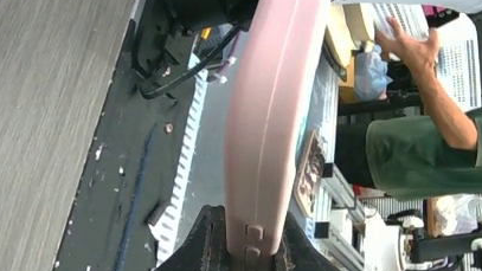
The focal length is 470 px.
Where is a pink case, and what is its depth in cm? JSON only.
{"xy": [272, 83], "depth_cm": 7.2}
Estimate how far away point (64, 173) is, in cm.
33.8
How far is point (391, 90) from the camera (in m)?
3.591
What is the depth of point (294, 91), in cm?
7.2
